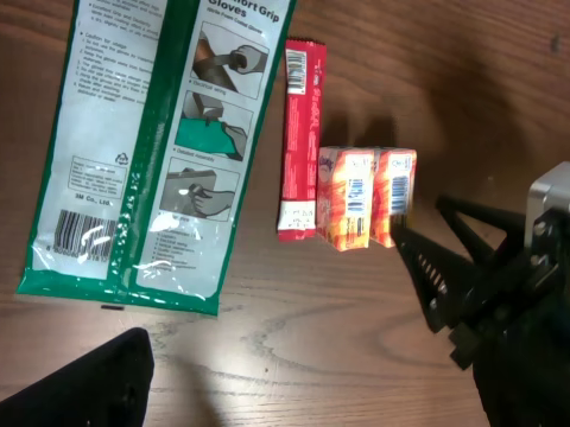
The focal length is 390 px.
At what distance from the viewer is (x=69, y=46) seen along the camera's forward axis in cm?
25.5

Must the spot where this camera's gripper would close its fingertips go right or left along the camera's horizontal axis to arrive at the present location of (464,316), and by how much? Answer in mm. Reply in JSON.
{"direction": "right", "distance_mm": 103}

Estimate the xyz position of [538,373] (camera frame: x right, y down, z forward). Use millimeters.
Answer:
(47, 30, 68)

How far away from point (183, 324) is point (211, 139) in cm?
15.3

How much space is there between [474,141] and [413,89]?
8.2cm

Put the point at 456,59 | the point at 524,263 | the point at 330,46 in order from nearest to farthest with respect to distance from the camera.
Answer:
the point at 524,263 < the point at 330,46 < the point at 456,59

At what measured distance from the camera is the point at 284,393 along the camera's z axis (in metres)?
0.358

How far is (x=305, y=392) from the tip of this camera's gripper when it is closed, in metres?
0.301

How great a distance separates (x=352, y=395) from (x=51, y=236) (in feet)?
0.979

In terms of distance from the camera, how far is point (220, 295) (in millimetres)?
324

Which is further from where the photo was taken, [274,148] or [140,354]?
[274,148]

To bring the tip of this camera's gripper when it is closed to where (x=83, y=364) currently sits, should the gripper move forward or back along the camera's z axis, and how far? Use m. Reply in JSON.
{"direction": "back", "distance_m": 0.021}

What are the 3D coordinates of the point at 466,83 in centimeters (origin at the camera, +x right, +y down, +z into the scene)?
(16.4, -11.8, 33.8)

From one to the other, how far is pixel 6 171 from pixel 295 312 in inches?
9.45

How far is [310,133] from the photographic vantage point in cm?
30.4

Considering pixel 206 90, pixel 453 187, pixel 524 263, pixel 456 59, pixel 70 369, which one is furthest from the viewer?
pixel 453 187

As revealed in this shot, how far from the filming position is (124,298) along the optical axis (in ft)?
0.955

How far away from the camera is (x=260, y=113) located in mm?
294

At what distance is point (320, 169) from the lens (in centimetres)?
30.5

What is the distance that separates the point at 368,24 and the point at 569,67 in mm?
220

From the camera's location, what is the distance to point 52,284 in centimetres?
27.7

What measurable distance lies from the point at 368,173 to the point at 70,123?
0.204 metres

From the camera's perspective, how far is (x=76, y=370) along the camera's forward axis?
0.237 ft

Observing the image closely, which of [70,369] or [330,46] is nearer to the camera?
[70,369]

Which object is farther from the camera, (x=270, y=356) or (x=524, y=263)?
(x=270, y=356)

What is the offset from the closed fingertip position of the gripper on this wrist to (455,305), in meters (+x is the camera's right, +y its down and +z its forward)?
(0.097, 0.021, 0.130)

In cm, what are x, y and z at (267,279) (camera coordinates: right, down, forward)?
(-1.4, 5.6, 33.1)
